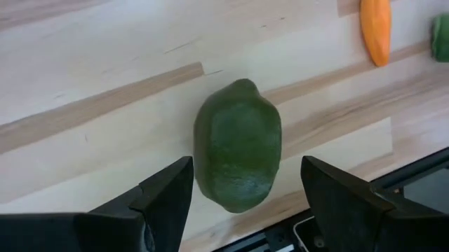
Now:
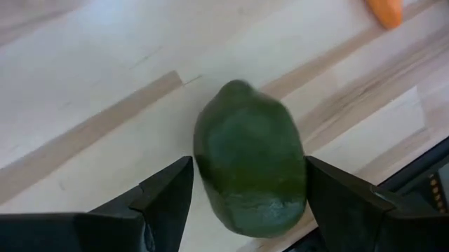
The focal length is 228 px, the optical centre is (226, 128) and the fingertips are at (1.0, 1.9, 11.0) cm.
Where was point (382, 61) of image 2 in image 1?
[367, 91]
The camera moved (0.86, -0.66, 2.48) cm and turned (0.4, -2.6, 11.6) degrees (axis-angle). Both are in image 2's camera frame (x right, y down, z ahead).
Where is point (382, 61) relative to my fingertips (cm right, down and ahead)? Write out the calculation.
Match in image 1: (367, 91)
Lens distortion: small
Without the rotation = (367, 91) rotated by (-0.4, 2.6, -11.6) degrees = (371, 62)
Disparity in x = 371 − 382 = -11 px
Pixels from centre = 371 − 226 = 145 px
Depth = (focal length × move right − pixels from centre × move ahead) / disparity = (228 × 0.86 − 145 × 2.48) / (-11) = (196.08 − 359.6) / (-11) = -163.52 / (-11) = 14.9 cm
Right of the camera ≈ 10.3 cm
Down from the camera ≈ -4.5 cm
From the fingertips = (right, down, depth) − fingertips = (10.3, -4.5, 14.9) − (1.0, 1.9, 11.0) = (9.3, -6.4, 3.9) cm
Is that point where the fingertips would close? no
